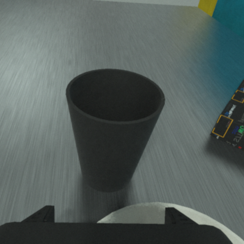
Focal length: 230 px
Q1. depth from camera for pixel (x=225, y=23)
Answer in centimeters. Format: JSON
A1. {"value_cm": 92.9}

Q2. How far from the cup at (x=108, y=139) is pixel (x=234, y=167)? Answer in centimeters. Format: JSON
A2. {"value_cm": 19.8}

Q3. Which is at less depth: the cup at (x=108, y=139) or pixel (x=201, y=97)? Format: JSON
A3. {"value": "cup at (x=108, y=139)"}

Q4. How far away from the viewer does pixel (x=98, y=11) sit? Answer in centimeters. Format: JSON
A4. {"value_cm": 77.7}

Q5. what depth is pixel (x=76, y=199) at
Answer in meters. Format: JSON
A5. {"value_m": 0.236}

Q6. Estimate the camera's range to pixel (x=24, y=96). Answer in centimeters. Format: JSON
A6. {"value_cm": 36.3}

